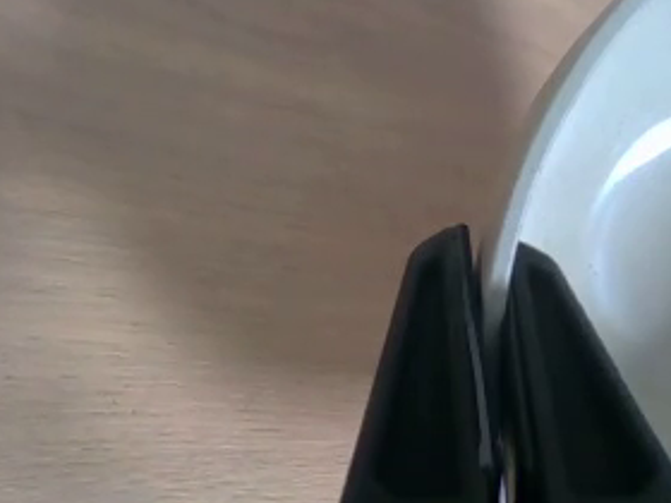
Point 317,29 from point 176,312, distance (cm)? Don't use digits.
seven centimetres
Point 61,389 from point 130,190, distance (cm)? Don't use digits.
four centimetres
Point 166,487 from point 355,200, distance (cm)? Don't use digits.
seven centimetres
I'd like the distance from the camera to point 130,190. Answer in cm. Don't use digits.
fourteen centimetres
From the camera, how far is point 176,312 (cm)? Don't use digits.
fourteen centimetres
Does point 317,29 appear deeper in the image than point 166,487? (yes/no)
yes
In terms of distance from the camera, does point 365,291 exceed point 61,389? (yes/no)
yes
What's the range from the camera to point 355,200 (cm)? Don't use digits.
seventeen centimetres
